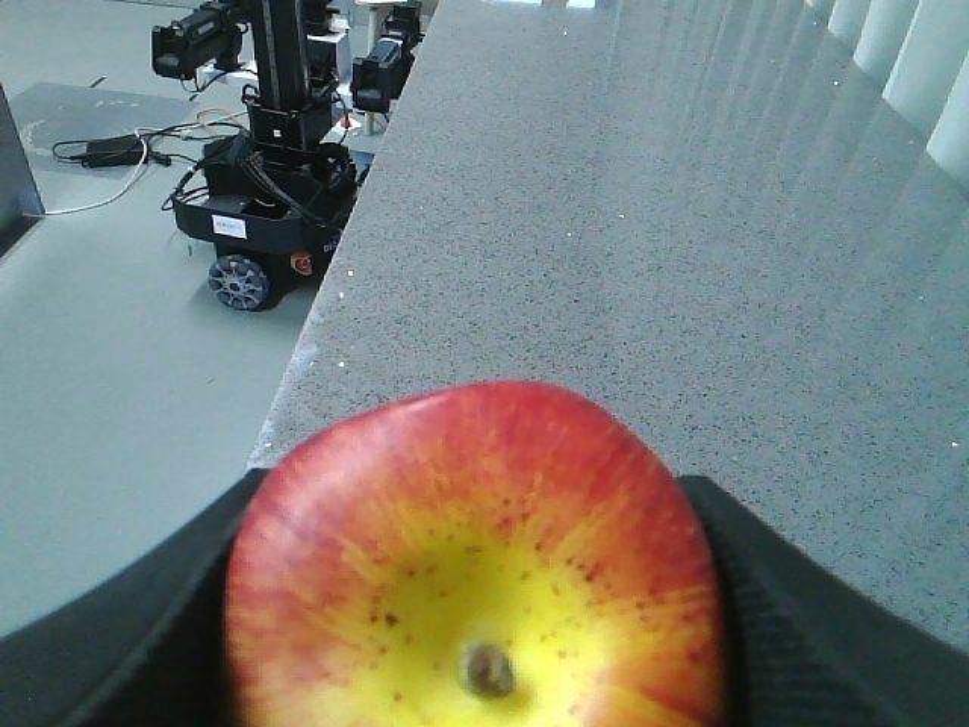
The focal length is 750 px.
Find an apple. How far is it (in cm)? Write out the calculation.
Location: (476, 556)
Edges: (230, 554), (709, 554)
Size in pixels = 709 - 230 = 479 px
Physical size ≈ 5.8 cm
Depth = focal length × physical size / size in pixels = 750 × 5.8 / 479 = 9.1 cm
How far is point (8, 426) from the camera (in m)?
1.593
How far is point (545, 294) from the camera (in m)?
0.654
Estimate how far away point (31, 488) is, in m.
1.478
